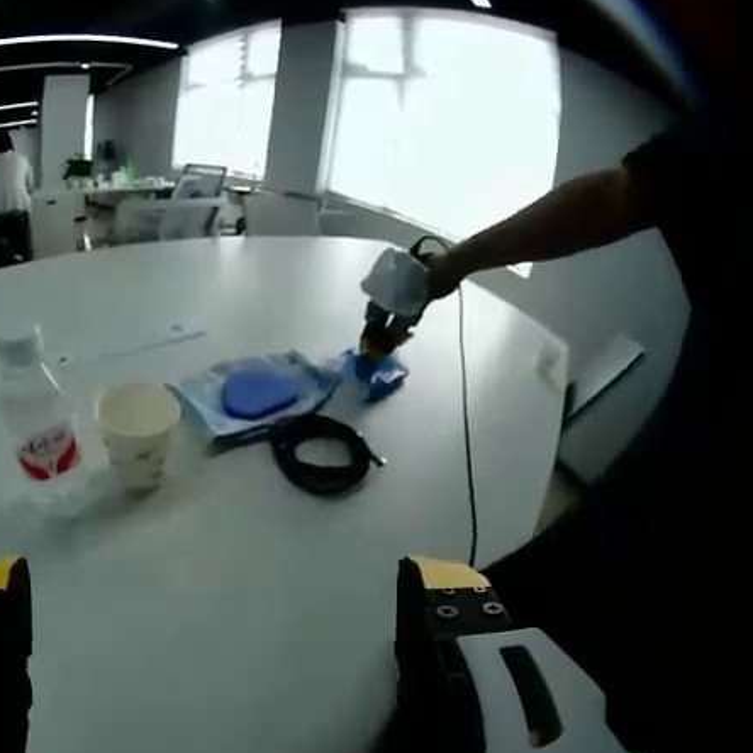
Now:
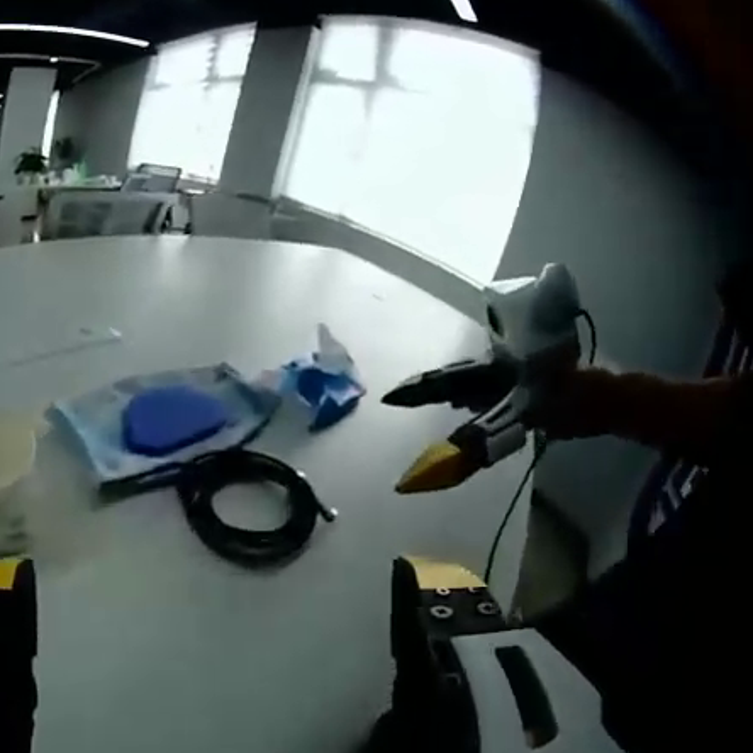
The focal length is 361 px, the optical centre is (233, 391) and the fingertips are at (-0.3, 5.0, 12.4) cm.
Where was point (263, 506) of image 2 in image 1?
[332, 453]
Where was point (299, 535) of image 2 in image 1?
[358, 474]
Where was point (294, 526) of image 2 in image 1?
[354, 468]
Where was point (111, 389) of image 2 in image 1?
[208, 372]
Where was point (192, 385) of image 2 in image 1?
[271, 368]
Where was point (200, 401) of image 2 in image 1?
[279, 379]
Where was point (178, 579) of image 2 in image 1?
[274, 504]
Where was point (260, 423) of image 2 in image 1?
[325, 396]
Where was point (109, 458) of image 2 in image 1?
[217, 421]
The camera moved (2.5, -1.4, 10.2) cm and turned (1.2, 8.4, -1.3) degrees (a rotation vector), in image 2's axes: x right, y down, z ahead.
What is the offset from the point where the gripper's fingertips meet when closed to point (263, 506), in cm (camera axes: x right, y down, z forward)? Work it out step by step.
Match in image 1: (332, 453)
Lens distortion: small
Without the rotation = (332, 453) rotated by (-1.2, -8.4, 1.3) degrees = (276, 461)
Disparity in y = 461 - 506 = -45 px
Pixels from centre = 461 - 391 = 70 px
Depth = (focal length * move down - pixels from centre * move ahead) / disparity = (361 * (-1.4) - 70 * 10.2) / (-45) = (-505.4 - 714) / (-45) = -1219.4 / (-45) = 27.1 cm
Right of the camera ~ 2.4 cm
Down from the camera ~ 9.0 cm
From the fingertips = (right, down, depth) - fingertips = (2.4, 9.0, 27.1) - (-0.3, 5.0, 12.4) = (2.7, 4.0, 14.7) cm
Between the fingers? no
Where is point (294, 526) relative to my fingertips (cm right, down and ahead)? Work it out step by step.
Match in image 1: (354, 468)
Lens distortion: small
Without the rotation = (354, 468) rotated by (-1.2, -8.4, 1.3) degrees = (296, 475)
Disparity in y = 475 - 526 = -51 px
Pixels from centre = 475 - 391 = 84 px
Depth = (focal length * move down - pixels from centre * move ahead) / disparity = (361 * (-1.4) - 84 * 10.2) / (-51) = (-505.4 - 856.8) / (-51) = -1362.2 / (-51) = 26.7 cm
Right of the camera ~ 4.8 cm
Down from the camera ~ 10.6 cm
From the fingertips = (right, down, depth) - fingertips = (4.8, 10.6, 26.7) - (-0.3, 5.0, 12.4) = (5.1, 5.6, 14.3) cm
Between the fingers? no
